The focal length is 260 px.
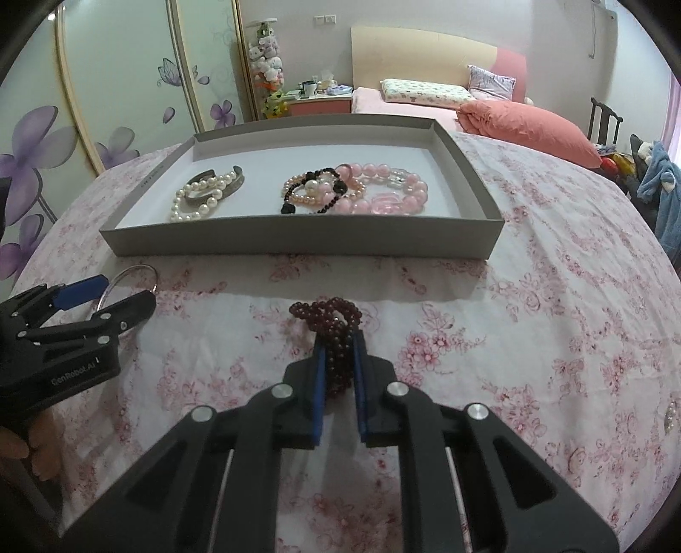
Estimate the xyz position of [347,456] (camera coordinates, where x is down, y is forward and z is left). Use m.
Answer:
(0.078, 0.095, -0.003)

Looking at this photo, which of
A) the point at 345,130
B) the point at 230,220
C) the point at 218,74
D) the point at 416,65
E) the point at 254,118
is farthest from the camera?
the point at 254,118

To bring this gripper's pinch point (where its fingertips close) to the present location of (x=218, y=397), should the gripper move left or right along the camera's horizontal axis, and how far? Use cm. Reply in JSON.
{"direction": "left", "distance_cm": 6.3}

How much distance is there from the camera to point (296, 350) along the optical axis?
130 millimetres

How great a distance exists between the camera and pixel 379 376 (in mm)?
83

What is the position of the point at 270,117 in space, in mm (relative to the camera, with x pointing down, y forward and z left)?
(-1296, 1769, 555)

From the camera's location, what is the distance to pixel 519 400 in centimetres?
10.1

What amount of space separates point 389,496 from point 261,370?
87 millimetres

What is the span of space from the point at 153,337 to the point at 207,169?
0.23 meters

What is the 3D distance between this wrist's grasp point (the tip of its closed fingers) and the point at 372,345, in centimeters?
1.6

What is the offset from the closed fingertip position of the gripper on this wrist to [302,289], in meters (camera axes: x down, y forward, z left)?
(-0.029, 0.025, 0.023)

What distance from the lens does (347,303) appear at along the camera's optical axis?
13.1 centimetres

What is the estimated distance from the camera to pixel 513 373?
11.1cm

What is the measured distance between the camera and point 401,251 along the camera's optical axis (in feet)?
0.52

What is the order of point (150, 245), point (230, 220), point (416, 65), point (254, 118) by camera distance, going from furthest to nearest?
1. point (254, 118)
2. point (416, 65)
3. point (150, 245)
4. point (230, 220)

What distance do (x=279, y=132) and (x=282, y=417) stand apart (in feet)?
1.05

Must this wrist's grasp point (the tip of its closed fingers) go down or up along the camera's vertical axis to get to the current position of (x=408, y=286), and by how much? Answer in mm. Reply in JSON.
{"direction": "up", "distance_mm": 32}

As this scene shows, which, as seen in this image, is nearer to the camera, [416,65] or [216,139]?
[216,139]

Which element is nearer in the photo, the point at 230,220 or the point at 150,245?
the point at 230,220

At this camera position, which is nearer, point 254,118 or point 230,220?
point 230,220

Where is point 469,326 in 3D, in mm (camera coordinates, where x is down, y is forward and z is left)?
(27, 132, -73)

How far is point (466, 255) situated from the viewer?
0.518 ft

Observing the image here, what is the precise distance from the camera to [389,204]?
18.5 centimetres

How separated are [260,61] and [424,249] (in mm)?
2146

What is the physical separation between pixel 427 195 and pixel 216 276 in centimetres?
16.8

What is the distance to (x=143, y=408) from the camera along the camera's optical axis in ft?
0.34

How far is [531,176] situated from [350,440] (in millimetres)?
340
